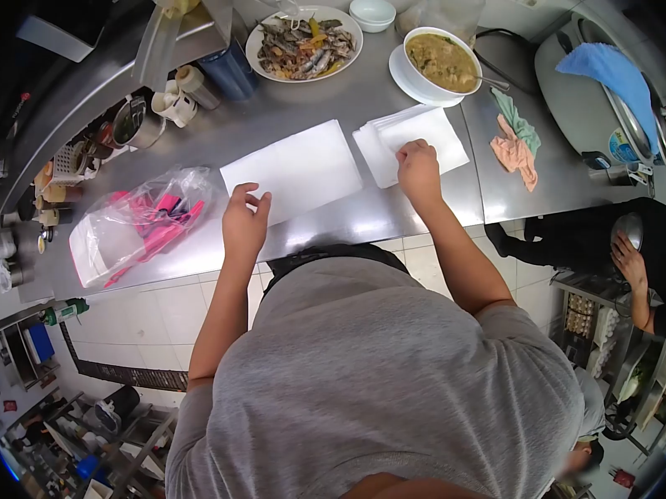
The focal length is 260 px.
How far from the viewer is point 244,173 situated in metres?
0.476

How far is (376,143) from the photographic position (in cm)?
45.5

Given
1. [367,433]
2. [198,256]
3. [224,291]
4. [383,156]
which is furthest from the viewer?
[198,256]

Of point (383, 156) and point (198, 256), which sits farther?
point (198, 256)

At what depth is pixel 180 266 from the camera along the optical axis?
0.516 meters

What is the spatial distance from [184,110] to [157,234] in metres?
0.267

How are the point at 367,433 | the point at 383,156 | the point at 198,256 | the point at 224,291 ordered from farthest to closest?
the point at 198,256 → the point at 383,156 → the point at 224,291 → the point at 367,433

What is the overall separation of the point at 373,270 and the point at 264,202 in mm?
197

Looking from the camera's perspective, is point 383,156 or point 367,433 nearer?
point 367,433

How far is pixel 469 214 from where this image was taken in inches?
20.14

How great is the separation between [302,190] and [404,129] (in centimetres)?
23.0

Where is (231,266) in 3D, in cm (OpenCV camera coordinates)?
(-14.8, 2.4, 35.1)

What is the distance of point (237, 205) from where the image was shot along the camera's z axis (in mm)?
359

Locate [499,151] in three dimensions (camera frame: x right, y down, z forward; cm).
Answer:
(39.6, -23.9, 48.4)

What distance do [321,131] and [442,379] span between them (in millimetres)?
461

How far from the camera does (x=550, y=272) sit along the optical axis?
4.529 ft

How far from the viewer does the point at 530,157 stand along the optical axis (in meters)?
0.477

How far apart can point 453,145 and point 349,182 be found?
0.750ft

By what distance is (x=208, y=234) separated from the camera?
1.751 ft

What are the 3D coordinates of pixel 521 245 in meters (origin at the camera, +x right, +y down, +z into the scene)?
(1.168, -0.033, 1.268)

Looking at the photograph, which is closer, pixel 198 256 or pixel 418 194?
pixel 418 194

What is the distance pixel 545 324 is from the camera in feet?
4.739

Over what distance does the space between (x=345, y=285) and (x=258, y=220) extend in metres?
0.164
